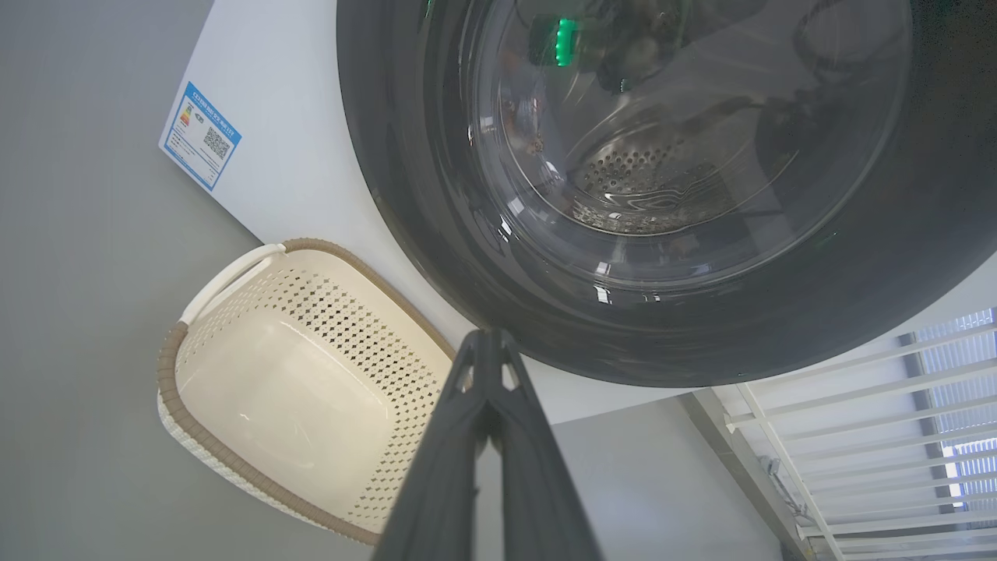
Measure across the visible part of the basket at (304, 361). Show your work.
Actual span ≈ 23.1 cm
Opposite edges: (249, 492), (350, 254)
Apparent span = √((350 - 249)² + (492 - 254)²) = 259 px
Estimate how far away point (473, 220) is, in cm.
33.4
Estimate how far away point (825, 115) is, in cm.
24.5
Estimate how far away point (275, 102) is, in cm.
34.1
